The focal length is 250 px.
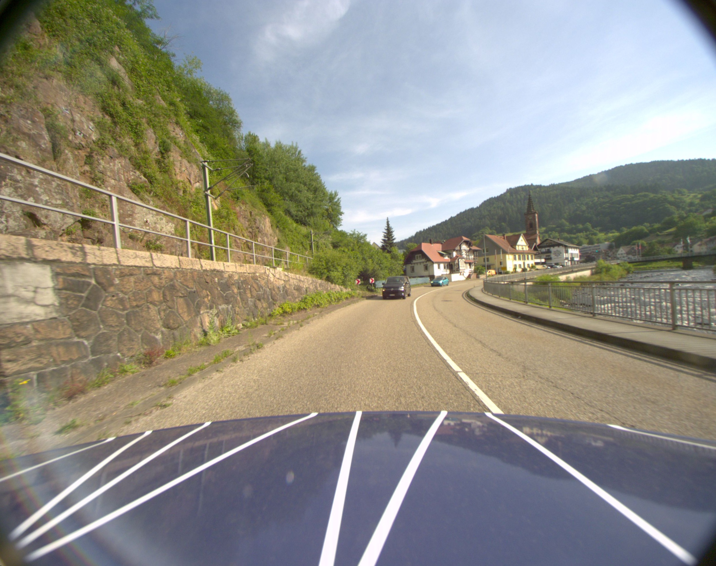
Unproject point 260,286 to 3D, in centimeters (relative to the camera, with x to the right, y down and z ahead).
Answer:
(-394, 3, 1000)

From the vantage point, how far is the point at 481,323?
32.8 ft

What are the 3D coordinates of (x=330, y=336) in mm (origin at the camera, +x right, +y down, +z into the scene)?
(-899, 1594, 7871)

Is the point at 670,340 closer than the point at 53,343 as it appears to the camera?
No

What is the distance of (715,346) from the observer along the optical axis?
525 centimetres

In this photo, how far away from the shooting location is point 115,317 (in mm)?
4253

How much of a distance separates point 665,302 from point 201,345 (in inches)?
450

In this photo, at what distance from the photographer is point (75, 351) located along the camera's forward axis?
11.7 ft

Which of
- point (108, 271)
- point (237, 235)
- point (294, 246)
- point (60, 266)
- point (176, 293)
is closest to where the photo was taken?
point (60, 266)

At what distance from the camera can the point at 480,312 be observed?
43.1ft

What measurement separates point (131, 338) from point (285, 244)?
30155mm

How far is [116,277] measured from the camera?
4463 mm

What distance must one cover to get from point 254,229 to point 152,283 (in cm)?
2197

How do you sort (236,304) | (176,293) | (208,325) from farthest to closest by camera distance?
(236,304) → (208,325) → (176,293)

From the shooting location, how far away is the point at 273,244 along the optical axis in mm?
30485

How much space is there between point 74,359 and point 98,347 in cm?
39

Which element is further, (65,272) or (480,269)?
(480,269)

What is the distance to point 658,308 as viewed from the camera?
639 cm

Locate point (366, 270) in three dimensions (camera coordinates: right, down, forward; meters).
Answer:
(0.88, -1.76, 29.61)

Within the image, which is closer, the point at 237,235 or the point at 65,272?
the point at 65,272

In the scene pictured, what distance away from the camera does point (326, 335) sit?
8.12m

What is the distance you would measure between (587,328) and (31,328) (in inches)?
468

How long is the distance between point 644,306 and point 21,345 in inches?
487
